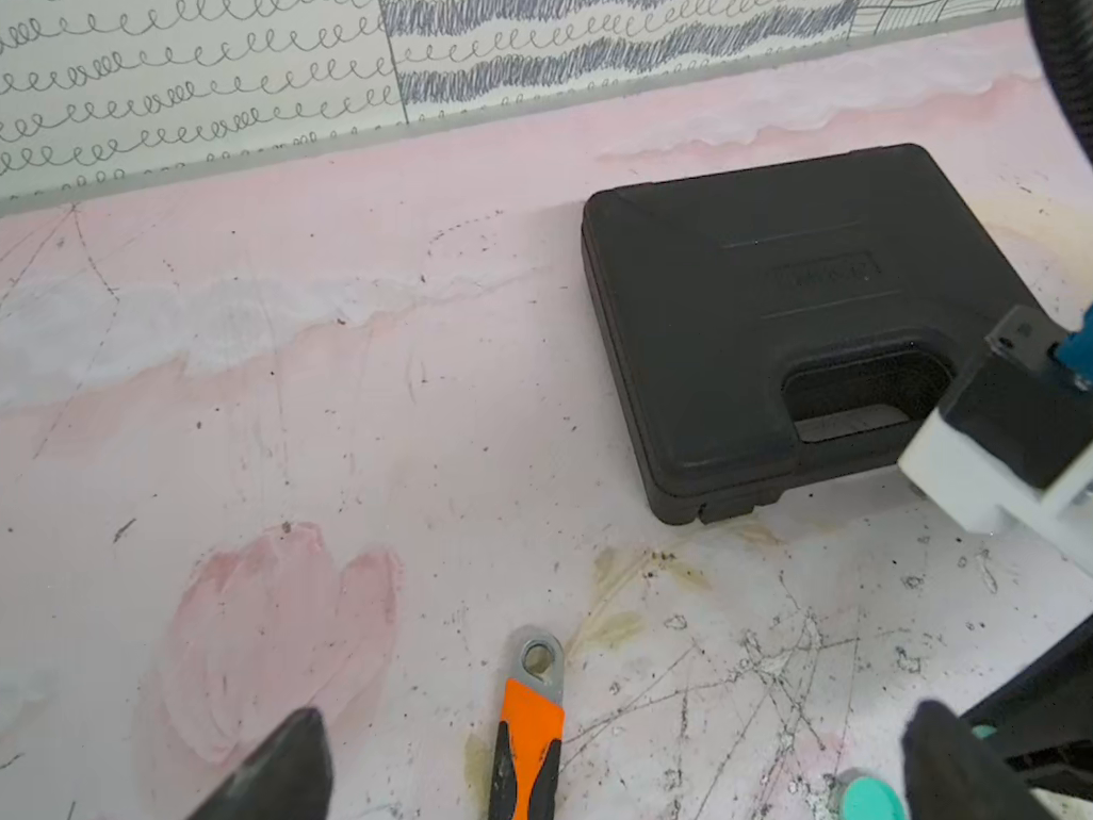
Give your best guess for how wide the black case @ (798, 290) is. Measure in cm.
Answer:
23.3 centimeters
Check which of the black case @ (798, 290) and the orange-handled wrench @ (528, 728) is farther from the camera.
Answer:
the black case
